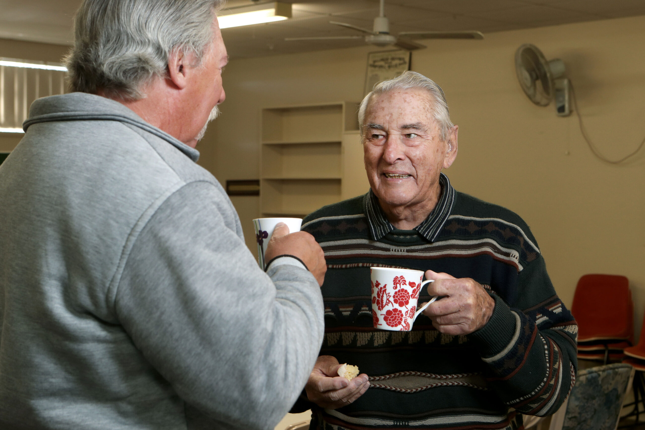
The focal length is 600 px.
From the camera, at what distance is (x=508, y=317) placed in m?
1.26

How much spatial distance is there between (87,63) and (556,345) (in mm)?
1135

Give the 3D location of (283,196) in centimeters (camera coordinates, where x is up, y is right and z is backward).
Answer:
(24, -50, -779)

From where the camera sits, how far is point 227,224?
0.84 meters

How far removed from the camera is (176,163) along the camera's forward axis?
810 millimetres

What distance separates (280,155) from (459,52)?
268 centimetres

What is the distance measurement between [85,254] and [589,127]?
5382 millimetres

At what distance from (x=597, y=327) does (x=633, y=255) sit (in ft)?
2.37

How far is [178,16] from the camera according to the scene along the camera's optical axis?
0.92 meters

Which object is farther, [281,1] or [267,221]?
[281,1]

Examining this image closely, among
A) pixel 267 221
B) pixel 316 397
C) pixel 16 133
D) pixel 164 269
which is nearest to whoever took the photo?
pixel 164 269

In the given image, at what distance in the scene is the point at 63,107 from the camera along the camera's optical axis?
850mm

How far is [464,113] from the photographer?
6129 millimetres

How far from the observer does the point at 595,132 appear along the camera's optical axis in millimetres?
5324

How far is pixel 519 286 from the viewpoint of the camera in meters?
1.43

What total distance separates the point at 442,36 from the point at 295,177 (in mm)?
3380

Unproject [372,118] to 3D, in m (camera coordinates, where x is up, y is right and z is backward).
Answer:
(0.25, 0.13, -1.55)

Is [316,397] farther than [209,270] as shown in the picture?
Yes

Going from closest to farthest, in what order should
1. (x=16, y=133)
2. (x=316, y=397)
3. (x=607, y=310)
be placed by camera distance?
1. (x=316, y=397)
2. (x=607, y=310)
3. (x=16, y=133)

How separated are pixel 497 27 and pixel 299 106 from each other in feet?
8.22

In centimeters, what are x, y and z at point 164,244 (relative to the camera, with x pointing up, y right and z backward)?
(-4, -20, -75)

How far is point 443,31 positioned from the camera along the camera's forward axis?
5812 millimetres

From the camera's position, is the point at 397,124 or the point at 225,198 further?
the point at 397,124
